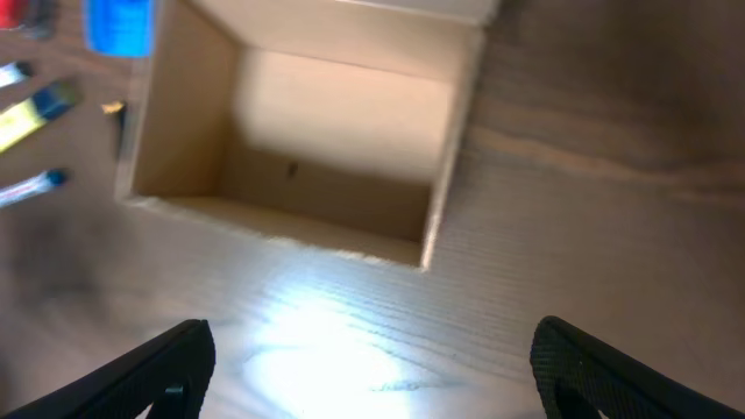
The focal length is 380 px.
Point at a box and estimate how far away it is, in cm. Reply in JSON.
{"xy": [296, 133], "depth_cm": 31.6}
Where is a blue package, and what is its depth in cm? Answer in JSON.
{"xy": [120, 19], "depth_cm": 31.5}
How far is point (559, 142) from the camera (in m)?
0.289
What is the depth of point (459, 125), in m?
0.298
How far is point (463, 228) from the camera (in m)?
0.301
